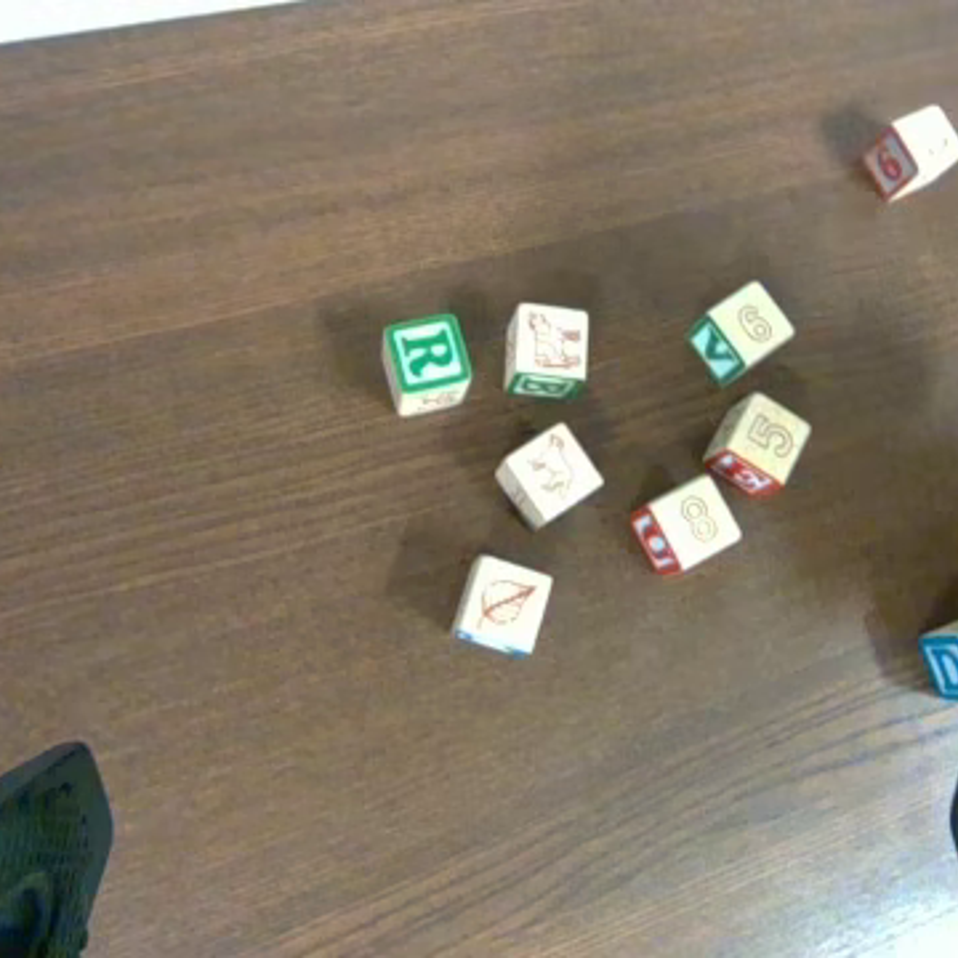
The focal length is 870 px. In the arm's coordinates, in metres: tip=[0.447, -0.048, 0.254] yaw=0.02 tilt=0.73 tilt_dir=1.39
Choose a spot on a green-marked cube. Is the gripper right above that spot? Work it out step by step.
Green-marked cube: at (424, 357)
Where the gripper would land: (419, 725)
Error right in the picture: about -0.006 m
Error up in the picture: about 0.143 m
Picture right, in the arm's axes = (cos(yaw), sin(yaw)) = (cos(0.02), sin(0.02)) = (1.000, 0.020)
Picture up, in the arm's axes = (-sin(yaw), cos(yaw)) = (-0.020, 1.000)
Move = error right * picture right + error up * picture up = -0.006 * (1.000, 0.020) + 0.143 * (-0.020, 1.000) = (-0.009, 0.143) m
Goal = tip + move = (0.447, -0.048) + (-0.009, 0.143) = (0.438, 0.095) m
Distance to move = sqrt((-0.009)^2 + 0.143^2) = 0.143 m
Lined up (within 0.02 m)? 0.143 >= 0.02, so no
